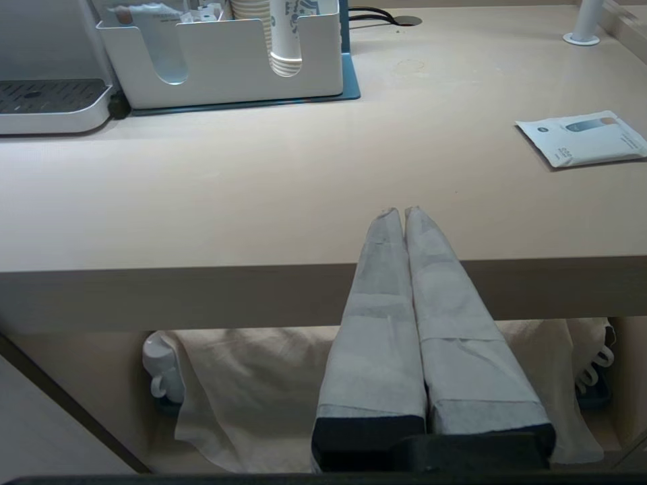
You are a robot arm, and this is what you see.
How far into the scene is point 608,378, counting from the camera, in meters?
0.708 m.
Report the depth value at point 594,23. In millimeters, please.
659 mm.
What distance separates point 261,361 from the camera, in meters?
0.713 m.
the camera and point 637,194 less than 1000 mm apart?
Yes.
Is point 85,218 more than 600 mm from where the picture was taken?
No.
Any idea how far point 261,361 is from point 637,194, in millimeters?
565 mm.
